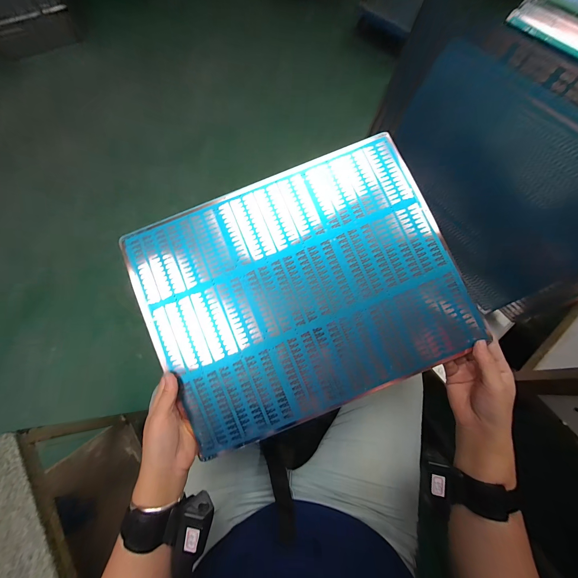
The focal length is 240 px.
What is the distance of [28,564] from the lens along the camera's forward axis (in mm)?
361

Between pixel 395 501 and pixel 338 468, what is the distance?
0.099 metres

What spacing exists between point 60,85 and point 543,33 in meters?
2.412

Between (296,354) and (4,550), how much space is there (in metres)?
0.530

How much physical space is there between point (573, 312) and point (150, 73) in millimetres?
2563

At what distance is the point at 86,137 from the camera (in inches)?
61.26

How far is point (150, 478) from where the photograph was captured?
28.4 centimetres

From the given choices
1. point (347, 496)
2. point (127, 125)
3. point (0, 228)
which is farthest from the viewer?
point (127, 125)

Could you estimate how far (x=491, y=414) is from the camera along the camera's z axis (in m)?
0.301

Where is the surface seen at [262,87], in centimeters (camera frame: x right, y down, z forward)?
(-19.8, -150.1, 181.8)

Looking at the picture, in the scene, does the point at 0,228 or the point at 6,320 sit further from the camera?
the point at 0,228

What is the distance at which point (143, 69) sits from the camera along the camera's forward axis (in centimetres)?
175.0

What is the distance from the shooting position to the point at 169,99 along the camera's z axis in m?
1.770

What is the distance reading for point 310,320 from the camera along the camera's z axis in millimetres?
336

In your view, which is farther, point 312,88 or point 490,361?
point 312,88

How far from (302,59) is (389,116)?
1.840 meters

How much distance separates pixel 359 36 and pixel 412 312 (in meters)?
2.756

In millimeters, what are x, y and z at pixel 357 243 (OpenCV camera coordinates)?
(98, -65, 347)

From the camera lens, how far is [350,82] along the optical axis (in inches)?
69.83

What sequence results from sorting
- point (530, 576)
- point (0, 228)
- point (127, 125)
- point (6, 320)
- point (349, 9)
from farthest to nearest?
point (349, 9), point (127, 125), point (0, 228), point (6, 320), point (530, 576)

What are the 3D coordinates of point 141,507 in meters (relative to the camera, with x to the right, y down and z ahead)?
(-0.168, 0.248, 0.277)

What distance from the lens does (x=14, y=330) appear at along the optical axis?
1006 mm

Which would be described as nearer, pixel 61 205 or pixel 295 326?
pixel 295 326
